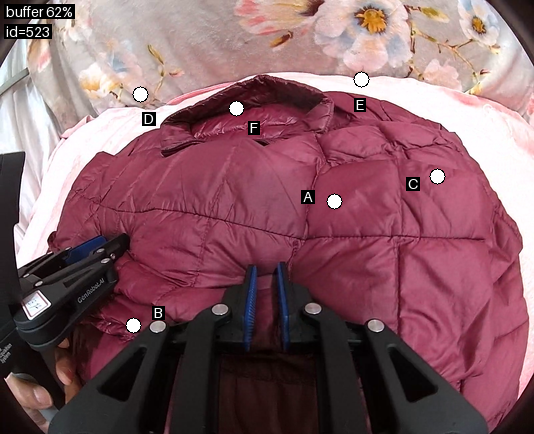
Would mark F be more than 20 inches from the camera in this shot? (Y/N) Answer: N.
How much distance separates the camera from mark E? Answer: About 13.0 inches.
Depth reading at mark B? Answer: About 4.0 inches.
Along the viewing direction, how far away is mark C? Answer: About 4.3 inches.
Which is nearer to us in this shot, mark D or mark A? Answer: Mark A.
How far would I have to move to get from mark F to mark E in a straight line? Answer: About 11.2 inches.
